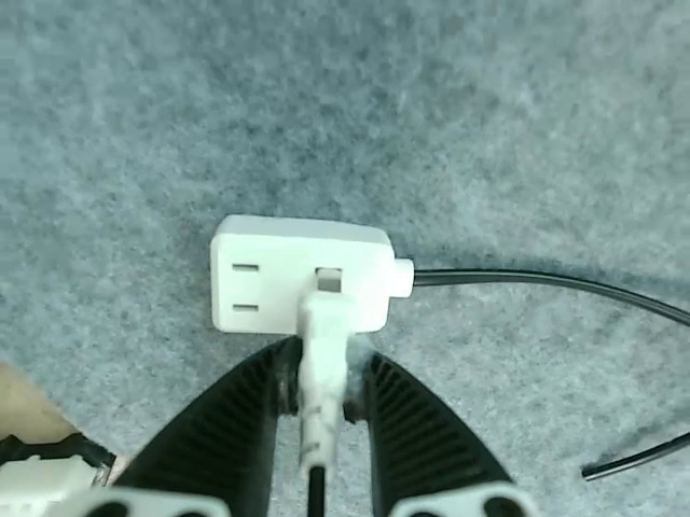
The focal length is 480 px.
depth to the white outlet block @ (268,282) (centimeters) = 14.0
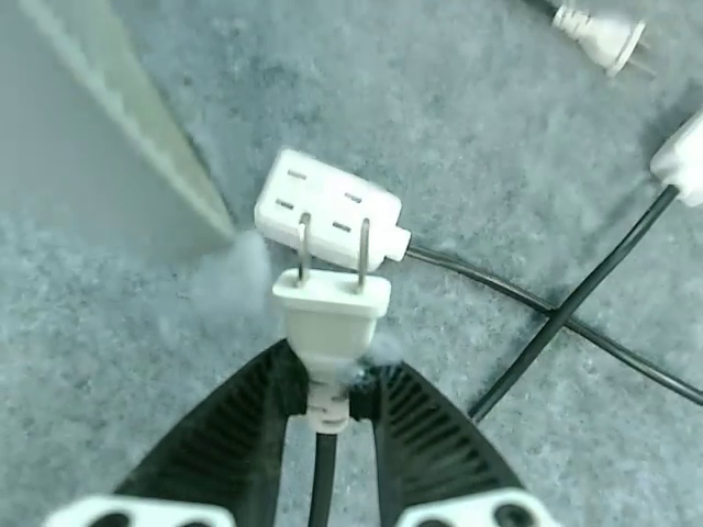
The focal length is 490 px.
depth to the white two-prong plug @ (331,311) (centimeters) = 9.8
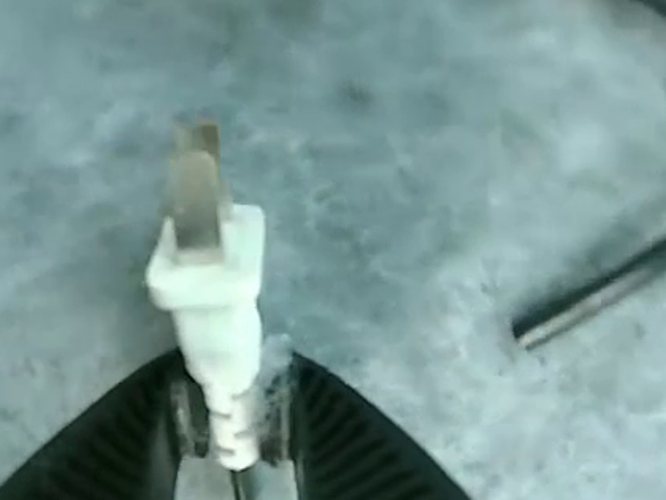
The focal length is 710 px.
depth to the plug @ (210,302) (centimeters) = 9.3
